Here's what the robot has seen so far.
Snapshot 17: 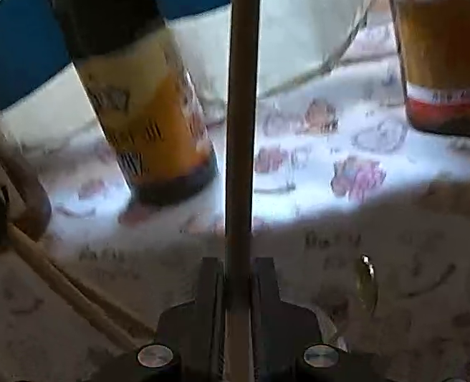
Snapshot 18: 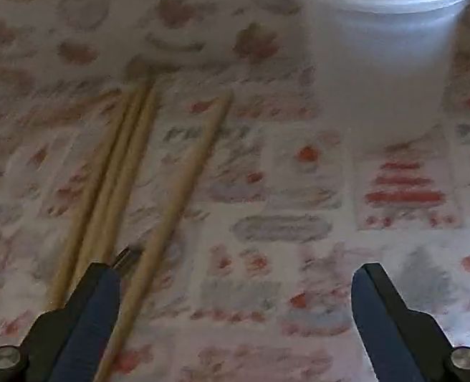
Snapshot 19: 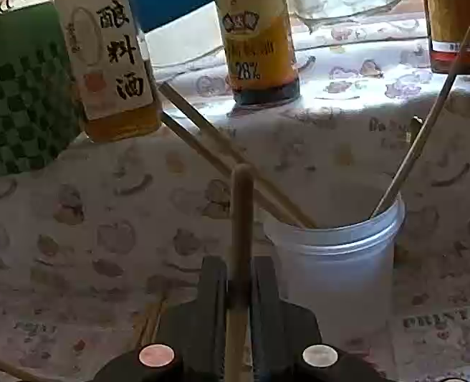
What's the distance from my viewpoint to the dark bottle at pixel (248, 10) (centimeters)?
32.2
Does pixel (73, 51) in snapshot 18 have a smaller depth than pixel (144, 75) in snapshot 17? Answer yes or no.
No
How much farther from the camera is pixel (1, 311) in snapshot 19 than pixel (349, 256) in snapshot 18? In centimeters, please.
21.3
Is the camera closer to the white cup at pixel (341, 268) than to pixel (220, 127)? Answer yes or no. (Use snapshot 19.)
Yes
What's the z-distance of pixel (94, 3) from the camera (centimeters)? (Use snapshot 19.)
31.0
